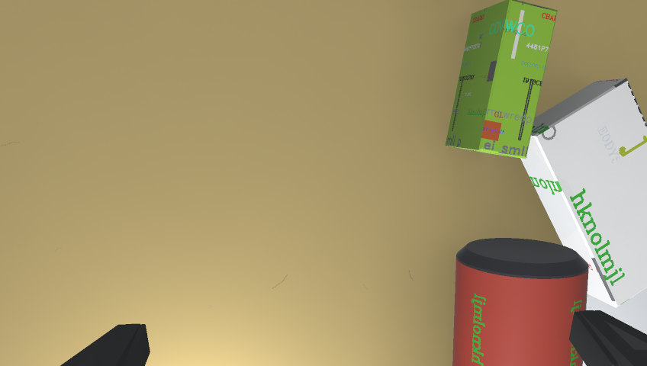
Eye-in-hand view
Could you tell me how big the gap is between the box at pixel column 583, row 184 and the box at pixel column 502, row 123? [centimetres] Approximately 0.7 centimetres
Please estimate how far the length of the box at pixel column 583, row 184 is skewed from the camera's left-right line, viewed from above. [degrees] Approximately 60°
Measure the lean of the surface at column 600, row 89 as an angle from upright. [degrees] Approximately 1°
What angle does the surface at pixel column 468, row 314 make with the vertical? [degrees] Approximately 13°
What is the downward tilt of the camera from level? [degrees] Approximately 78°
